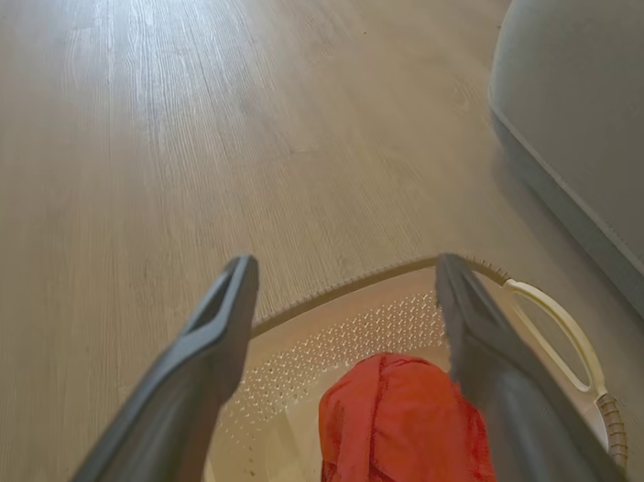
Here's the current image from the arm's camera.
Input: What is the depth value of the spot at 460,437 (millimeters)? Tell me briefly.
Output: Roughly 367 mm from the viewpoint.
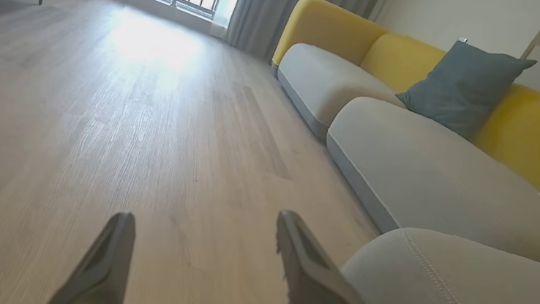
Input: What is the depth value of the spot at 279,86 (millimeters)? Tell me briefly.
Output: Roughly 2661 mm from the viewpoint.
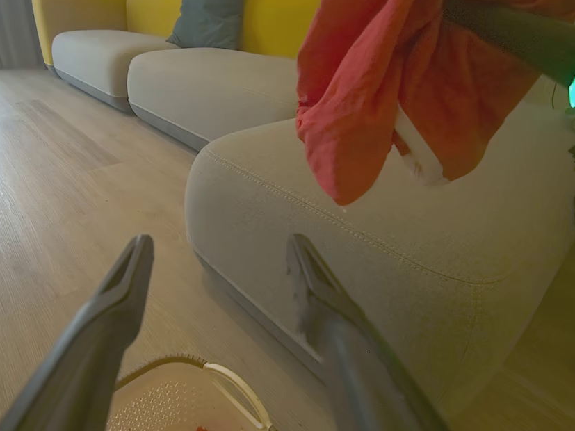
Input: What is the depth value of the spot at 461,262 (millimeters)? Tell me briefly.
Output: Roughly 413 mm from the viewpoint.
